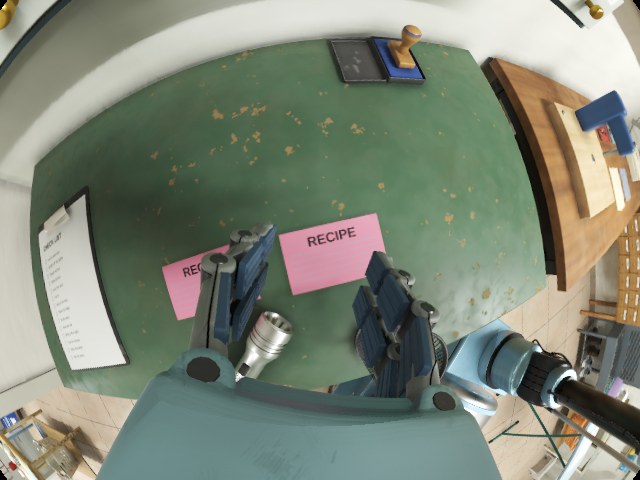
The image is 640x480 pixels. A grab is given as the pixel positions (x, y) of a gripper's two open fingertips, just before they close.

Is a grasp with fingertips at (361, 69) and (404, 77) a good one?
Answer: No

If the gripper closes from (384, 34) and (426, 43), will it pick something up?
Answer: Yes

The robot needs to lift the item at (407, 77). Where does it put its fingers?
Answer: [[398, 31], [415, 52]]

